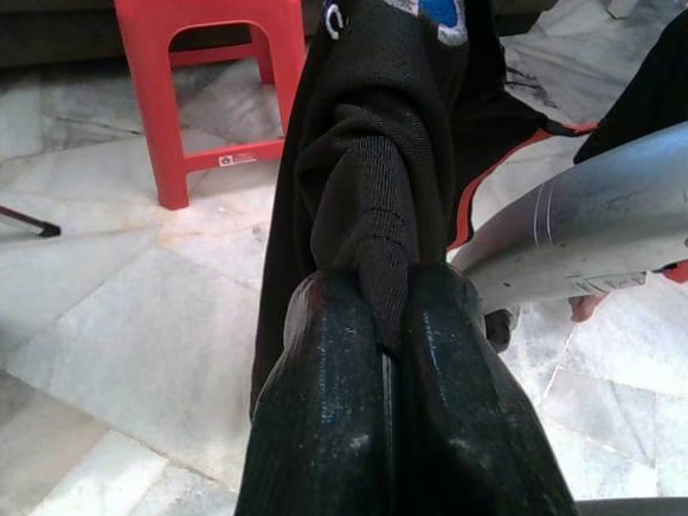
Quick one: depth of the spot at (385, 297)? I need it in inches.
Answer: 3 inches from the camera.
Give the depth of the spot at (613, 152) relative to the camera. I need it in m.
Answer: Roughly 0.32 meters from the viewpoint.
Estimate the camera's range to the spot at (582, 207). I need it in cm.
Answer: Looks like 32 centimeters.
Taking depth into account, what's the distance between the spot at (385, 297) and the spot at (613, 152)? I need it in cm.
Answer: Estimated: 31 centimeters.
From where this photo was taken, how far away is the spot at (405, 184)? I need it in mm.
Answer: 104 millimeters, roughly.
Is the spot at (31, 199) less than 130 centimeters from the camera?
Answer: yes
